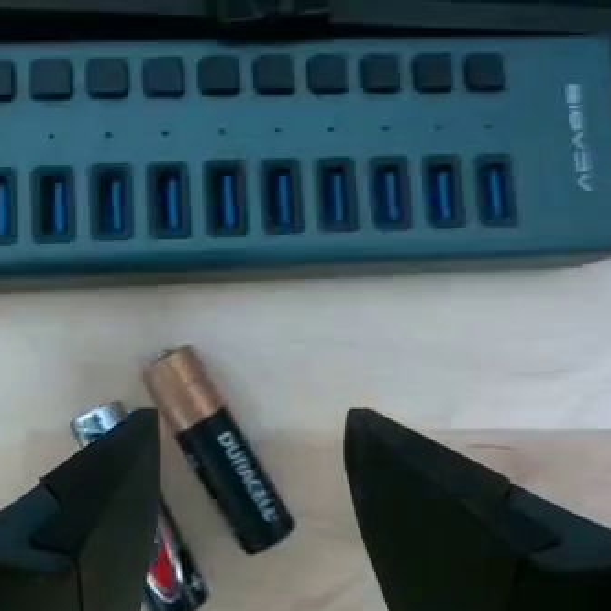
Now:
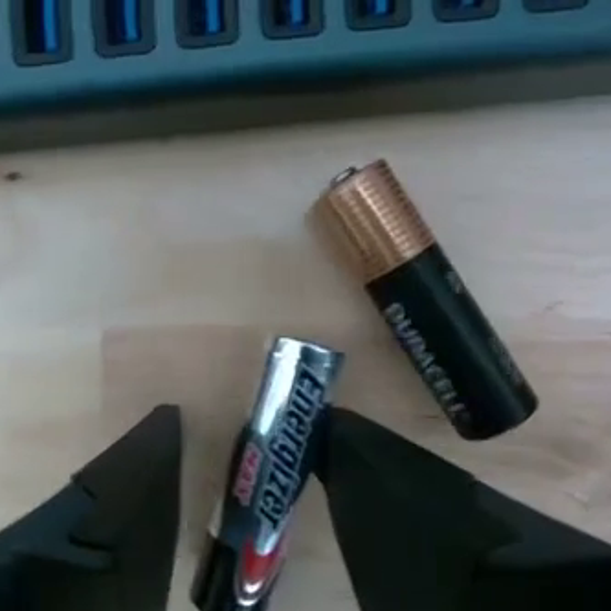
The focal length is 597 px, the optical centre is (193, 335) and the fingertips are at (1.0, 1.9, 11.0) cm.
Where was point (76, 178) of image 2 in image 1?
[10, 315]
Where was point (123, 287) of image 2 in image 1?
[43, 398]
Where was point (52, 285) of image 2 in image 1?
out of view
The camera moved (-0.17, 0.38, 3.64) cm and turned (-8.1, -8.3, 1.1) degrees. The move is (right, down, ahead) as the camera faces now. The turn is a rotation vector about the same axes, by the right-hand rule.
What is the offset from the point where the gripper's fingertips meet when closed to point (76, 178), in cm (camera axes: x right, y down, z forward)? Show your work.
Match in image 1: (10, 315)
Lens distortion: small
Without the rotation = (10, 315) rotated by (8.1, 8.3, -1.1) degrees = (98, 234)
Disparity in y = 234 - 178 = 56 px
Pixels from centre = 234 - 335 = -101 px
Depth = (focal length * move down - pixels from centre * move ahead) / disparity = (597 * 0.38 - (-101) * 3.64) / 56 = (226.86 - (-367.64)) / 56 = 594.5 / 56 = 10.6 cm
Right of the camera = (x - centre x) * depth / focal length = (76 - 193) * 10.6 / 597 = -2.1 cm
Down from the camera = (y - centre y) * depth / focal length = (178 - 335) * 10.6 / 597 = -2.8 cm
From the fingertips = (right, down, depth) - fingertips = (-2.1, -2.8, 10.6) - (1.0, 1.9, 11.0) = (-3.1, -4.7, -0.4) cm
Would the fingertips close on that exact spot? no
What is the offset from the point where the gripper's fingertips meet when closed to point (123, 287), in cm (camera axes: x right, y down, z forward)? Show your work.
Match in image 1: (43, 398)
Lens distortion: small
Without the rotation = (43, 398) rotated by (8.1, 8.3, -1.1) degrees = (133, 315)
Disparity in y = 315 - 287 = 28 px
Pixels from centre = 315 - 335 = -20 px
Depth = (focal length * move down - pixels from centre * move ahead) / disparity = (597 * 0.38 - (-20) * 3.64) / 28 = (226.86 - (-72.8)) / 28 = 299.66 / 28 = 10.7 cm
Right of the camera = (x - centre x) * depth / focal length = (123 - 193) * 10.7 / 597 = -1.3 cm
Down from the camera = (y - centre y) * depth / focal length = (287 - 335) * 10.7 / 597 = -0.9 cm
From the fingertips = (right, down, depth) - fingertips = (-1.3, -0.9, 10.7) - (1.0, 1.9, 11.0) = (-2.3, -2.8, -0.3) cm
Would the fingertips close on that exact spot? no
